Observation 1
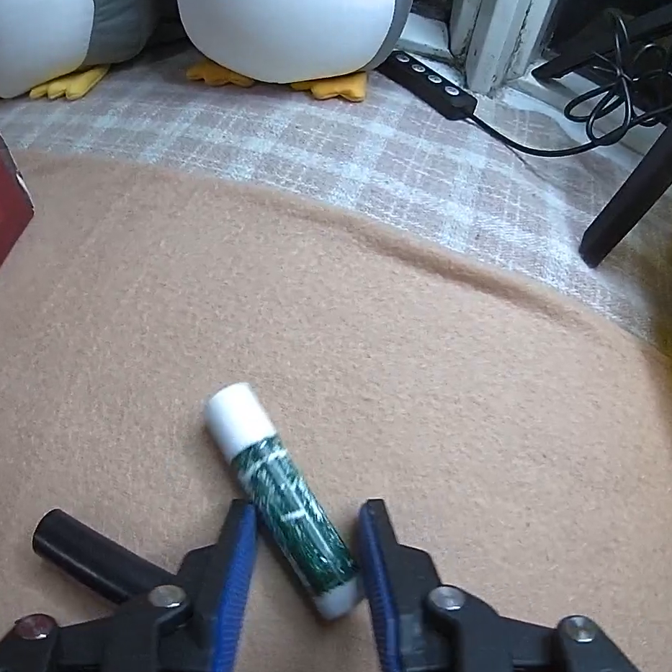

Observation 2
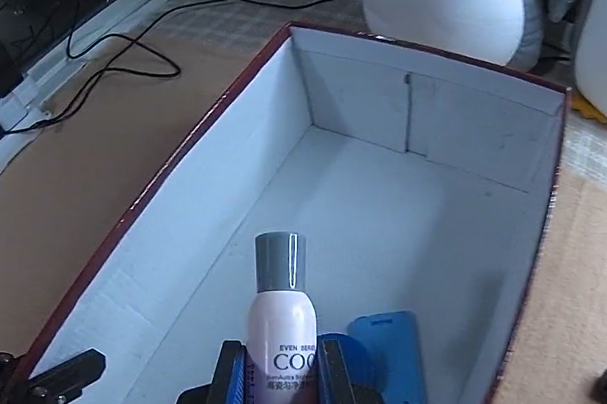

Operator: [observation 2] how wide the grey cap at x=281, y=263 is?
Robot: 13 mm.
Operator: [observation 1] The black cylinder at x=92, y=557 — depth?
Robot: 108 mm.
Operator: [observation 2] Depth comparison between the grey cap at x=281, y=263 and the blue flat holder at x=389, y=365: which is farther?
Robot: The blue flat holder.
